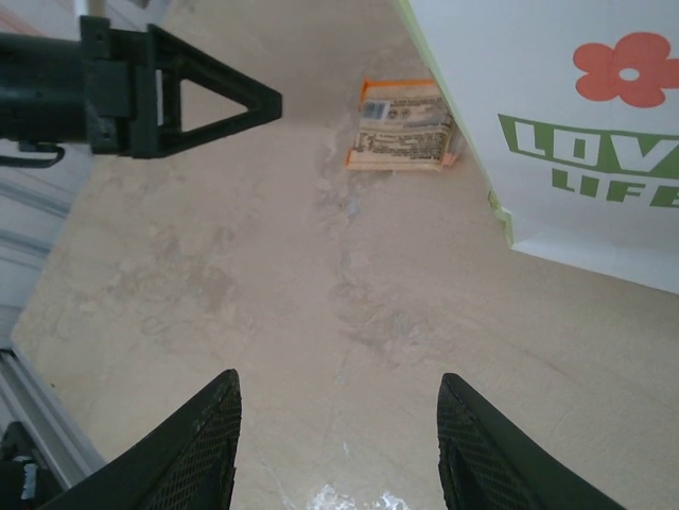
Under 300 mm from the camera, the bag seen at <573, 138>? Return a boolean.
True
From where the camera sits, does the surface at <649, 357> lie nearer than the packet seen at <403, 125>? Return a boolean.
True
please estimate depth for the surface at <596, 62>
104 mm
Give me the range from the camera to the surface at <316, 281>.
332 mm
Compare the depth of the surface at <417, 175> and the surface at <92, 61>. Which is farther?
The surface at <417, 175>
Which is the more faraway one, the surface at <659, 490> or the surface at <16, 275>?
The surface at <16, 275>
How long would a straight line from the bag seen at <573, 138> to the packet seen at <403, 125> be?
193 mm
